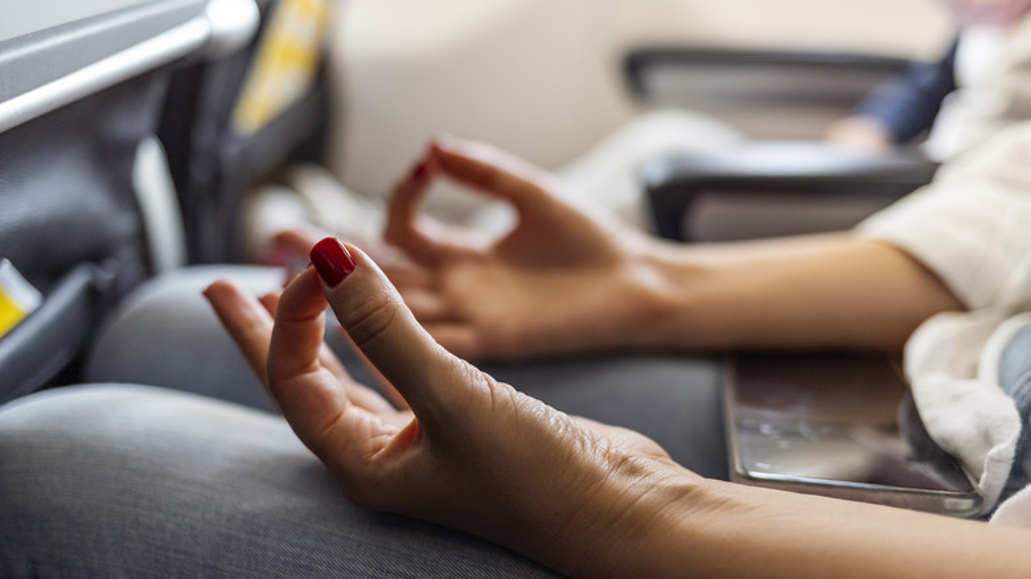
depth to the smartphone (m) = 0.573
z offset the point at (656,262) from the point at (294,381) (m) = 0.187
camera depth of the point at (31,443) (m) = 0.528
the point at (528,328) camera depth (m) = 0.671
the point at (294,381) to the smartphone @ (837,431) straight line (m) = 0.227
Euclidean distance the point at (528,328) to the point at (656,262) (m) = 0.078
